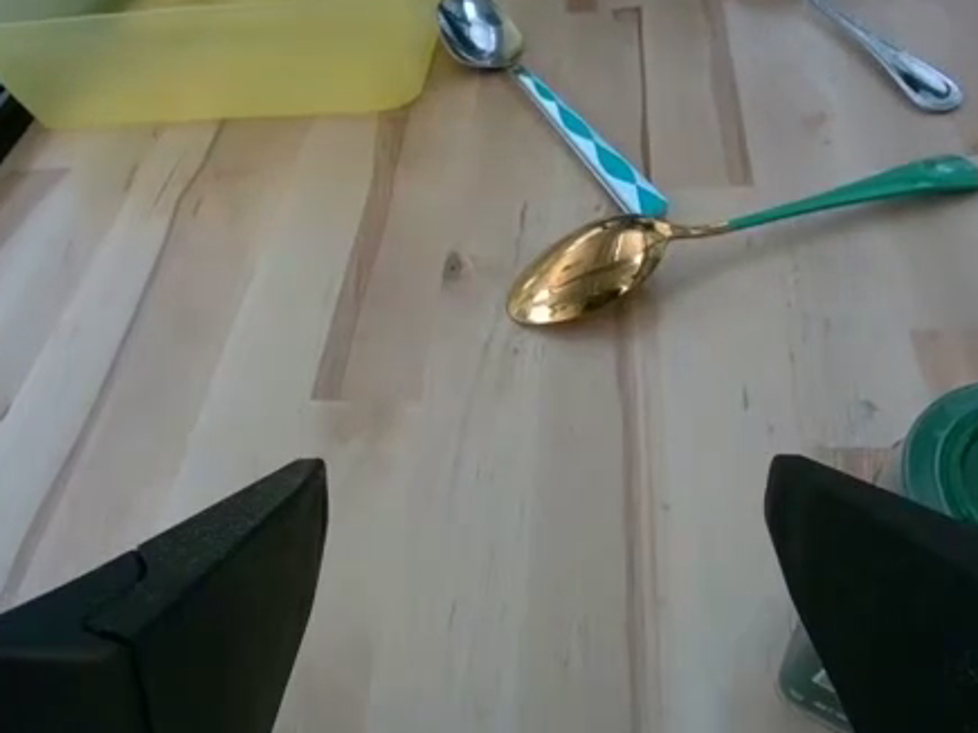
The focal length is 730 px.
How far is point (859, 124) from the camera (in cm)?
32.4
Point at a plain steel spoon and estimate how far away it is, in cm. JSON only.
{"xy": [922, 82], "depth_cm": 32.8}
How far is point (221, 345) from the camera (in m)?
0.302
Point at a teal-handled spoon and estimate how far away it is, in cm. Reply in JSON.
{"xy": [603, 259], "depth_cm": 28.1}
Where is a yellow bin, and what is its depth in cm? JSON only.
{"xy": [120, 34], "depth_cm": 36.0}
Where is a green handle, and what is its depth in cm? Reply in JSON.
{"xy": [943, 174], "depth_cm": 28.6}
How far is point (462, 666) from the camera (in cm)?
21.3
